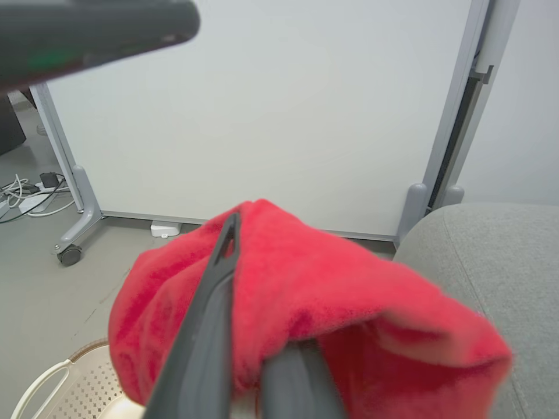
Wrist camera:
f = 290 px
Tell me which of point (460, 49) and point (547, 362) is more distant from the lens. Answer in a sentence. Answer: Comparing how far point (460, 49) and point (547, 362) are from the camera, the farther is point (460, 49).
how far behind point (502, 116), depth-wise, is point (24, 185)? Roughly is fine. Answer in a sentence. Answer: Point (24, 185) is more remote from the camera than point (502, 116) by 0.52 m.
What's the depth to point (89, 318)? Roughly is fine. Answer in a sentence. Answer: The depth of point (89, 318) is 0.64 m.
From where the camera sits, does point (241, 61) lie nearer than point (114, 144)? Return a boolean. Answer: true
